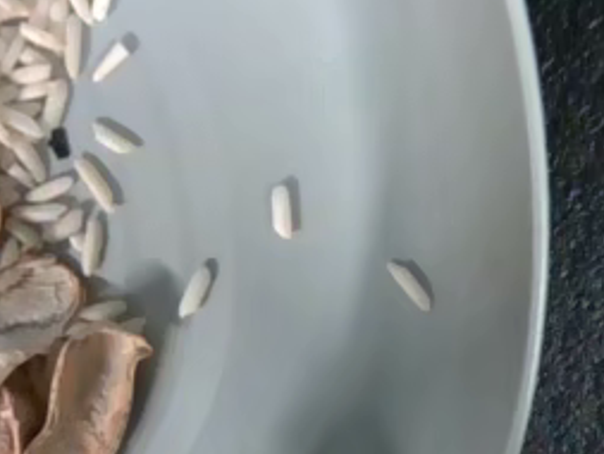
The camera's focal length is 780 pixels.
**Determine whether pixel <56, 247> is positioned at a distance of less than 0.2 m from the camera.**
Yes

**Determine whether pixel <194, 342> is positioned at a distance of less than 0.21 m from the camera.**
Yes

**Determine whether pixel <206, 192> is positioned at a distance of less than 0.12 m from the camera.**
Yes

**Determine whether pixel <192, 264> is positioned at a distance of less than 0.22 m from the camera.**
Yes

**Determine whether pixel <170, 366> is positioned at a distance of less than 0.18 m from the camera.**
Yes

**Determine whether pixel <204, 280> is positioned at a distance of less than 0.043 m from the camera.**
No

